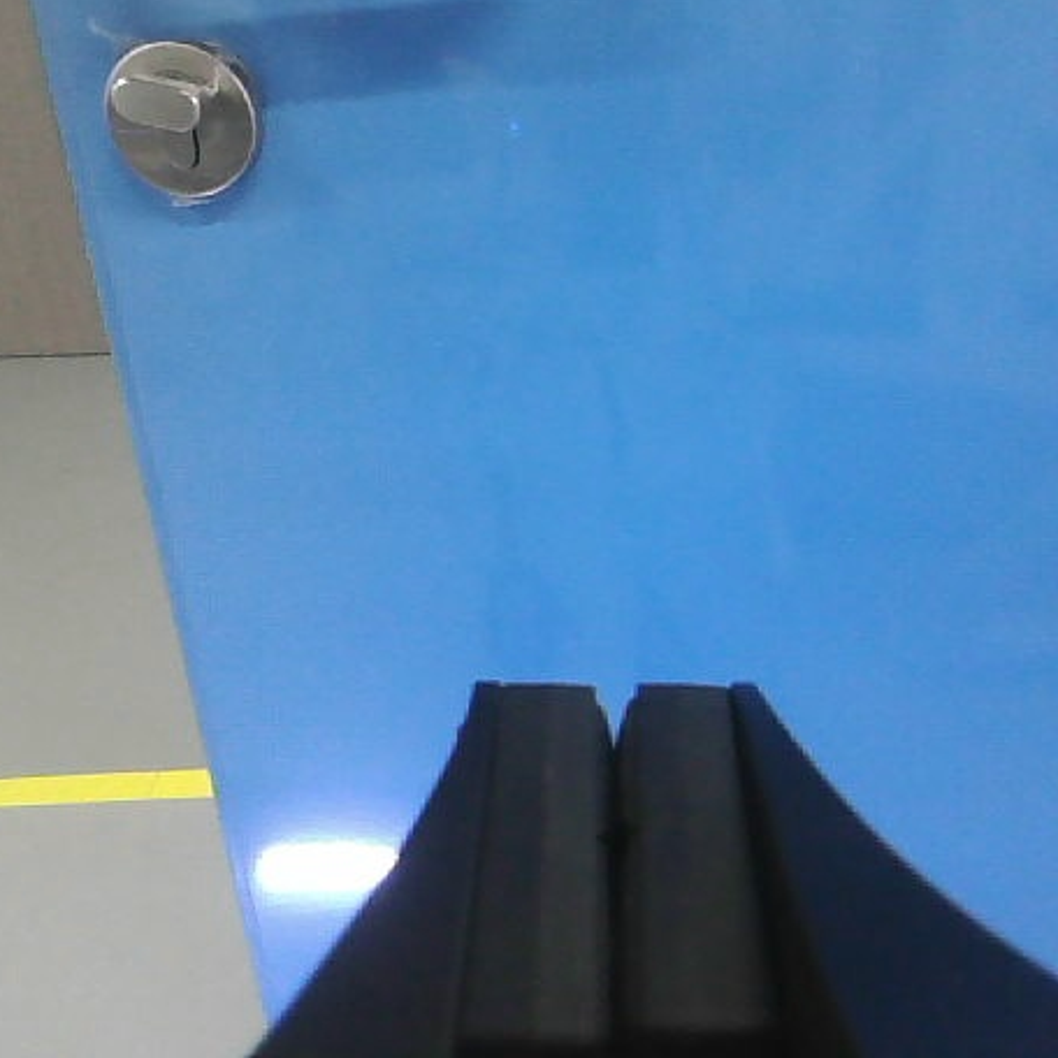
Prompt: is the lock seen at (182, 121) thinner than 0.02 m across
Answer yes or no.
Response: no

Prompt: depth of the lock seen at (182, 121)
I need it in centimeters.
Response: around 38.8 cm

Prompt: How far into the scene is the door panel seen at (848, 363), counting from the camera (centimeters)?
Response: around 43.6 cm

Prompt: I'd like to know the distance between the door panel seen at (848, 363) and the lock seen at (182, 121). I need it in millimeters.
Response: around 251 mm

